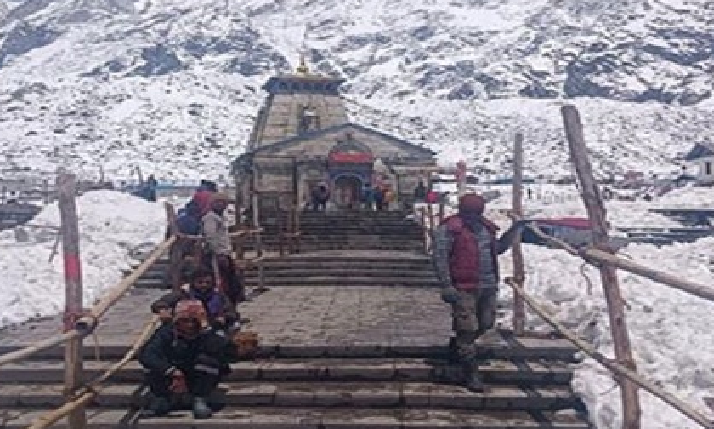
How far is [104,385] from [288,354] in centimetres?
154

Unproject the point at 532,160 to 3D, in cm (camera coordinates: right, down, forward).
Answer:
(419, -128, 1759)

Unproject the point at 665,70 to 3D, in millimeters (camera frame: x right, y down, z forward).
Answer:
(3367, -1571, 8075)

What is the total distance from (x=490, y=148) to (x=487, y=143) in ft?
11.6

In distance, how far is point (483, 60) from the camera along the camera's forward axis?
7288 millimetres

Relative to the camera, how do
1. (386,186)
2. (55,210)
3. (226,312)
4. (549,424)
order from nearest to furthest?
(549,424)
(226,312)
(55,210)
(386,186)

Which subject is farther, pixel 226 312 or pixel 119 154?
pixel 119 154

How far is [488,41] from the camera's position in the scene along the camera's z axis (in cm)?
607

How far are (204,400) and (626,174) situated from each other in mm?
13742

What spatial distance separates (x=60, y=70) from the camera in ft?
16.2

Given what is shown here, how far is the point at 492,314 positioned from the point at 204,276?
2401 mm

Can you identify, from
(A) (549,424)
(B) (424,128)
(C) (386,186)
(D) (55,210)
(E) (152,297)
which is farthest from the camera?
(B) (424,128)

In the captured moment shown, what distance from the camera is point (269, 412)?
5.52 metres

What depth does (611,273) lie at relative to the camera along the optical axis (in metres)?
4.11

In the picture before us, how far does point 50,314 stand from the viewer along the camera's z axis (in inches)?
352

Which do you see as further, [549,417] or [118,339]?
[118,339]

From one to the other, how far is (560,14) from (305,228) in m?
14.1

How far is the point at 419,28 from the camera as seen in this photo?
16.9ft

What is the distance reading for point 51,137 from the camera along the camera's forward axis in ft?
77.4

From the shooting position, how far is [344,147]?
2781 centimetres

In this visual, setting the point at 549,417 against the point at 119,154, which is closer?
the point at 549,417

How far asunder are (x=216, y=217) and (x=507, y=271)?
217 inches

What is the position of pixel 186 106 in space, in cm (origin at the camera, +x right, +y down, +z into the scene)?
(-668, -422, 2847)
